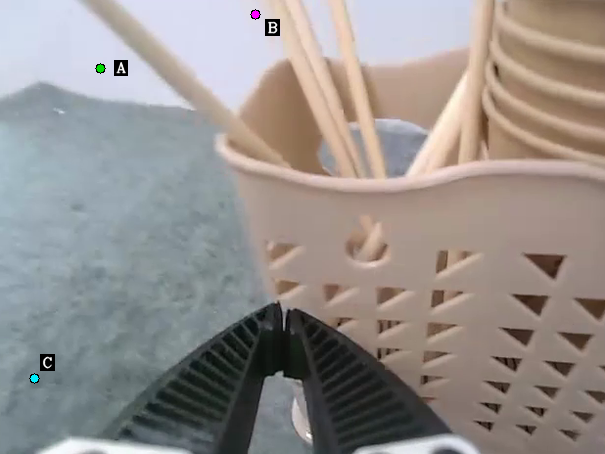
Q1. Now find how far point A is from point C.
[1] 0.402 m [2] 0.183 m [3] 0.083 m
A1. 1

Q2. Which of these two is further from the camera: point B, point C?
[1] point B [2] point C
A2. 1

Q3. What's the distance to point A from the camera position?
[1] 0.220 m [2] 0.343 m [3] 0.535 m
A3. 3

